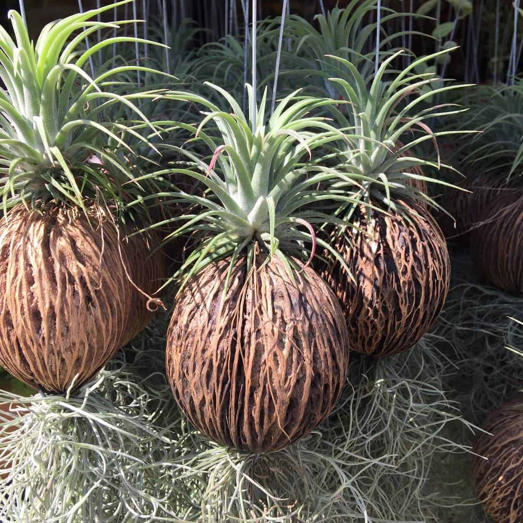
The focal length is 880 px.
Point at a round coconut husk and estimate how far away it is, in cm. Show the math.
Location: (256, 353)
Endpoints: (250, 450), (259, 261)
Apparent size = √((259 - 250)² + (450 - 261)²) = 189 px
Actual size ≈ 8.6 cm
Depth = focal length · actual size / apparent size = 880 · 8.6 / 189 = 40.0 cm
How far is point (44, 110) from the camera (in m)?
0.391
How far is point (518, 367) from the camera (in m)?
0.569
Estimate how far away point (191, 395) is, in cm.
40.6
